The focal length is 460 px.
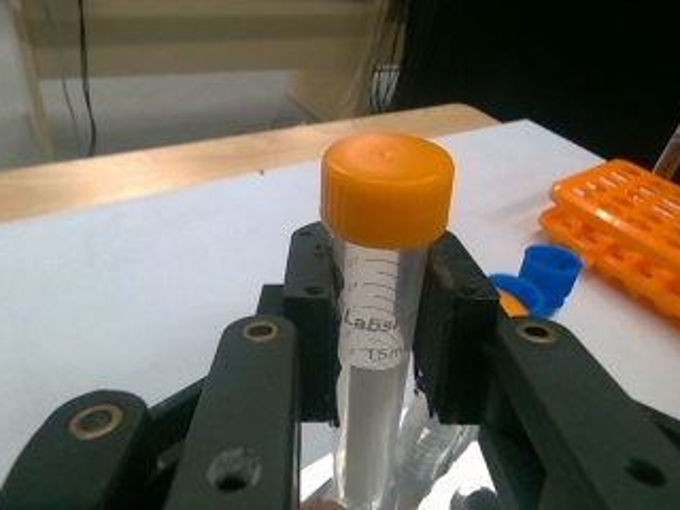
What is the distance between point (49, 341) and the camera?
0.23 metres

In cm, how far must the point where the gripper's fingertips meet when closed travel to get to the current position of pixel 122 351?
17.6

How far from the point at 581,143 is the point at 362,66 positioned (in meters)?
0.95

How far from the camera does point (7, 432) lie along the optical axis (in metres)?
0.19

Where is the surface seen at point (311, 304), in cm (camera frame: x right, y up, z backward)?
(-0.5, -0.9, -8.0)

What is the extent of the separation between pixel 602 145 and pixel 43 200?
3.850ft

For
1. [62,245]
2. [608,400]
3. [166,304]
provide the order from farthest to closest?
[62,245] → [166,304] → [608,400]

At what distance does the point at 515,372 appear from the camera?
6.8 centimetres

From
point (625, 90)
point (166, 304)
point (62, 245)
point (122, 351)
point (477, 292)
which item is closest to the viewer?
point (477, 292)

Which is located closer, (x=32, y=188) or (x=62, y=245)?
(x=62, y=245)

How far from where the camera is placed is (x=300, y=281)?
0.275 ft

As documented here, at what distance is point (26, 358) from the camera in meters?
0.22

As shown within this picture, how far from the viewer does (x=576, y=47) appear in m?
1.12

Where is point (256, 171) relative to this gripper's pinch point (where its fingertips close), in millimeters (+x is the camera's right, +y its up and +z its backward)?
(-86, 82, -324)

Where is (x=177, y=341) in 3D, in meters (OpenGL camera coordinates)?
(-0.088, -0.046, -0.245)

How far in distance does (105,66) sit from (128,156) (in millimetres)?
1147

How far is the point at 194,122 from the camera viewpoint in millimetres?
1857

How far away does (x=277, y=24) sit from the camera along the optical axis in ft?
5.08

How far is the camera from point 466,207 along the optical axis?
0.41 meters

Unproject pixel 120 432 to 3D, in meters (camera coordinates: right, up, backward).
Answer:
(-0.027, -0.022, -0.056)

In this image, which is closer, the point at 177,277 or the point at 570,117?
the point at 177,277

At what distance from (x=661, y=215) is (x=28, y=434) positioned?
1.387ft

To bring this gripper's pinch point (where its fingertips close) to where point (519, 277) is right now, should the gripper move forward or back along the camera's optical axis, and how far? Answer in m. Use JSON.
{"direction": "forward", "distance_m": 0.032}

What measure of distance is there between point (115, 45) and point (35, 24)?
205 millimetres

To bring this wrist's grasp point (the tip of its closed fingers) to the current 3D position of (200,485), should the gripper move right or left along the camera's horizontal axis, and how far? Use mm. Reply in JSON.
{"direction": "left", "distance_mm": 20}

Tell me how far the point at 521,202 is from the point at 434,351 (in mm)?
385

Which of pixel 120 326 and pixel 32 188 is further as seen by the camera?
pixel 32 188
